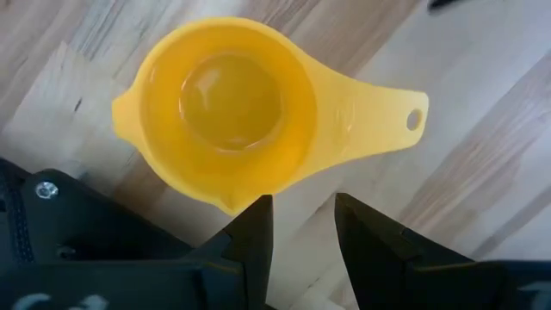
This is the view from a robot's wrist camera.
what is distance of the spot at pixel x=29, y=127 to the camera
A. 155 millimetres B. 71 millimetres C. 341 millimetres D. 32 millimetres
A. 155 millimetres
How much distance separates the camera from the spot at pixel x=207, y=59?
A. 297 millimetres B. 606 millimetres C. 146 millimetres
C. 146 millimetres
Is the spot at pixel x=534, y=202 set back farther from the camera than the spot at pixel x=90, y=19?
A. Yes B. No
A. Yes
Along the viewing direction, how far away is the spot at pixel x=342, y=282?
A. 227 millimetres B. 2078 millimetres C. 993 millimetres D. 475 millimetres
A. 227 millimetres
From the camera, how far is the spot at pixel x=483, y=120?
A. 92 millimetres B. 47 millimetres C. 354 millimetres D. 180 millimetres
D. 180 millimetres
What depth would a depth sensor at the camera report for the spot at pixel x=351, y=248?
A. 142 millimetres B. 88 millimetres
B. 88 millimetres
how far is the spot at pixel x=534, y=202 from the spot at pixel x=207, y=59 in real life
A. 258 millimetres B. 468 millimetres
A. 258 millimetres
